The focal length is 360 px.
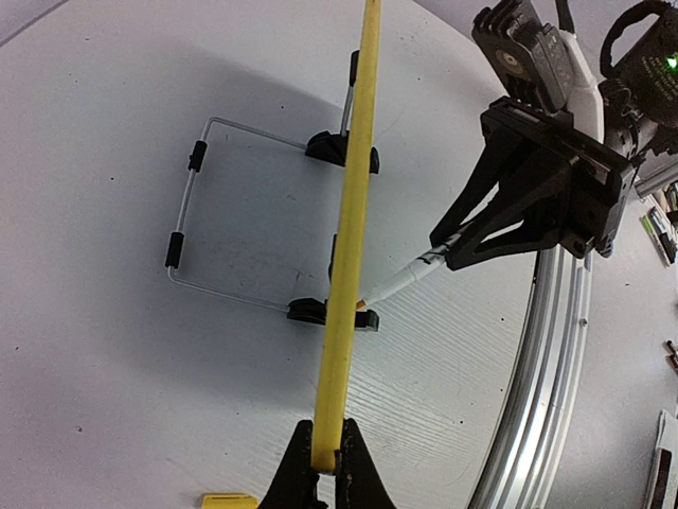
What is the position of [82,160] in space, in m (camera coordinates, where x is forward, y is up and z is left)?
(0.263, 0.078, 0.221)

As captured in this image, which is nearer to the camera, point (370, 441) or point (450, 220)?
point (450, 220)

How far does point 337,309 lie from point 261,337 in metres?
0.214

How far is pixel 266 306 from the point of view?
10.96 inches

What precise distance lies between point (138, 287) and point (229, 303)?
0.241 ft

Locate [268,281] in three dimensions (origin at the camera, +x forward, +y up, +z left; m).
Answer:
(0.286, -0.027, 0.049)

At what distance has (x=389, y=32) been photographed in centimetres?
47.0

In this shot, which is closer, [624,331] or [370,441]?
[370,441]

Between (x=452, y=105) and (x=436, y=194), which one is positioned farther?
(x=452, y=105)

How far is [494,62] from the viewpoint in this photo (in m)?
0.141

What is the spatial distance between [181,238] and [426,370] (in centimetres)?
23.9

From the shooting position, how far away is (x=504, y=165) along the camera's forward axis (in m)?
0.188

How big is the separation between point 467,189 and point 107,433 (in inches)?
11.54

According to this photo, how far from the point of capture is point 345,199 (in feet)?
0.259

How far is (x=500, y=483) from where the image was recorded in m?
0.280

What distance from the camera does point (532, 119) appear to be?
0.596 feet

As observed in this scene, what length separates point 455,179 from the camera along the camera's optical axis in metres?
0.399
